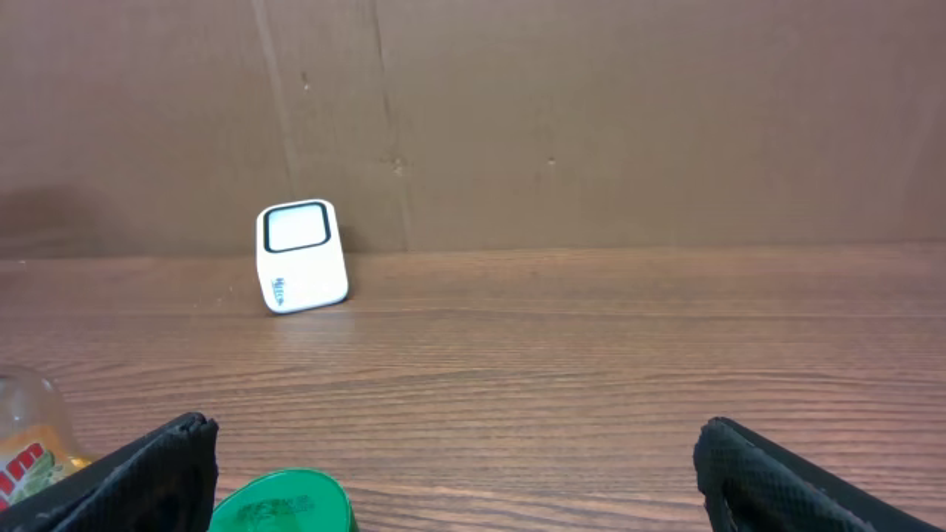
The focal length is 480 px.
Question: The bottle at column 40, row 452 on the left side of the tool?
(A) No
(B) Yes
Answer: B

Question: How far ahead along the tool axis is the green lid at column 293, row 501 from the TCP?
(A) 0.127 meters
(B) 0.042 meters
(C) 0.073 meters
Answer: C

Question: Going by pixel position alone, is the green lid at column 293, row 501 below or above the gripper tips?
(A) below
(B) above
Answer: A

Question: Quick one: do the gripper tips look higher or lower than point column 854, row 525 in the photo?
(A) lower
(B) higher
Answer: B

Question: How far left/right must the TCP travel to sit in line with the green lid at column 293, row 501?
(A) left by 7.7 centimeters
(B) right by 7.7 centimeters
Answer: A

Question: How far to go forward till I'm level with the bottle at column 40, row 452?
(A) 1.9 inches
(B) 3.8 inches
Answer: B

